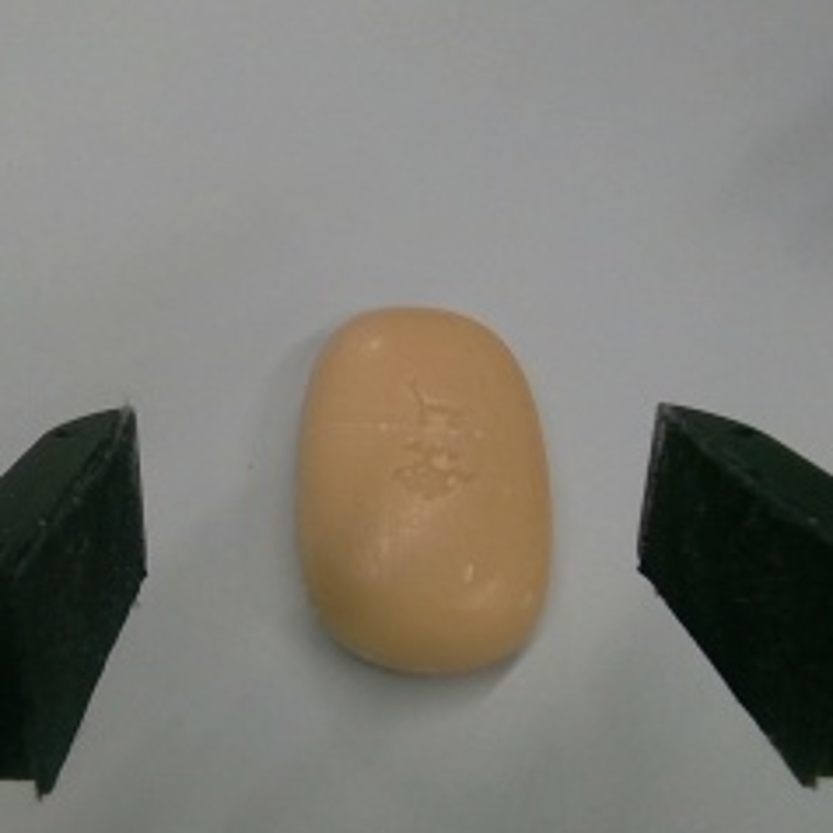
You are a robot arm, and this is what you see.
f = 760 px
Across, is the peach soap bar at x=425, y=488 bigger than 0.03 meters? Yes.
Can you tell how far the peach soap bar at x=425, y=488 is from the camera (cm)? 15.8 centimeters or so.
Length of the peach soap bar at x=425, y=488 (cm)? It's about 8.5 centimeters long.
